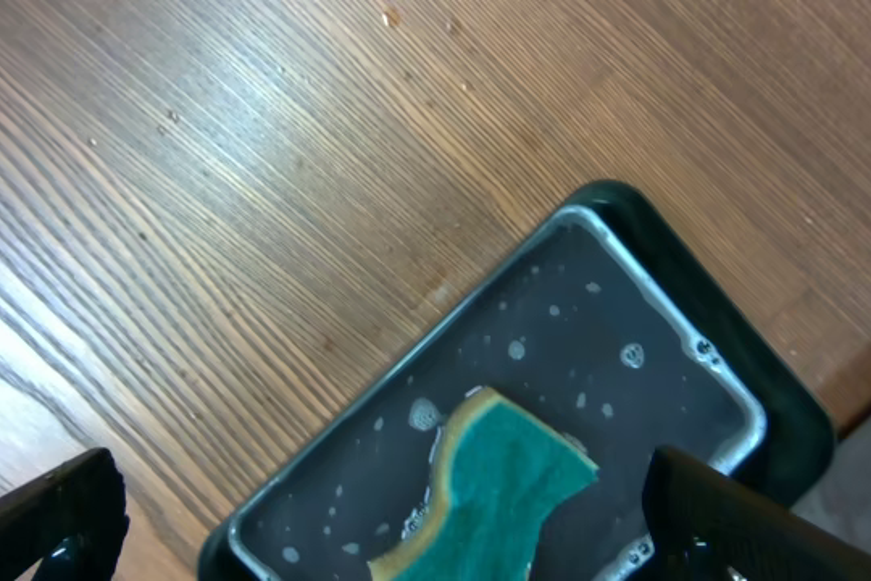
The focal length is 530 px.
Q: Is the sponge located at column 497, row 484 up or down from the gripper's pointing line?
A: down
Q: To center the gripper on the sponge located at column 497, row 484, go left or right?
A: right
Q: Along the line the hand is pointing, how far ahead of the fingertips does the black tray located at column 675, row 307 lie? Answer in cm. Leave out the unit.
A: 17.5
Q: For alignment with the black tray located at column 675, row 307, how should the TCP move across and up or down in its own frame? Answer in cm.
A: 15.5 right; 5.7 down
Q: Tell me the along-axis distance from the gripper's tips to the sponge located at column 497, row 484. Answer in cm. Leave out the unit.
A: 11.2
